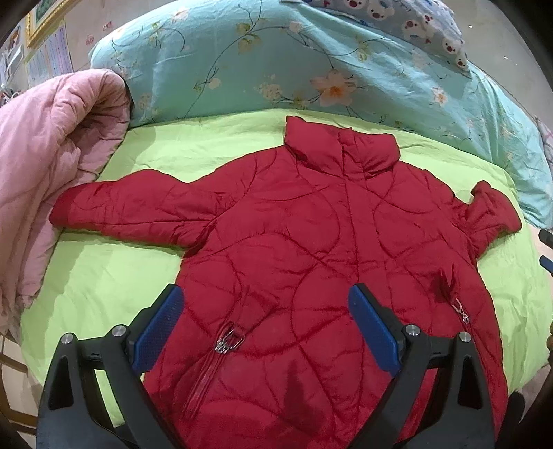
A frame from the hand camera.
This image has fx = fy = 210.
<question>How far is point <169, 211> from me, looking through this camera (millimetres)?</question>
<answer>It's about 295 mm away.</answer>
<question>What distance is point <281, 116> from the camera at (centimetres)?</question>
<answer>45.6 cm, roughly.</answer>
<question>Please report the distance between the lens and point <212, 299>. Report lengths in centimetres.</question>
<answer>Depth: 22.9 cm.</answer>
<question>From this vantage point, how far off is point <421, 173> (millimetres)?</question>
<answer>It's 348 mm away.</answer>
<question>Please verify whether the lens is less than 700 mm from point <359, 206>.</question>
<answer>Yes.</answer>
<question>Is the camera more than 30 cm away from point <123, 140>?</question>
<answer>Yes.</answer>
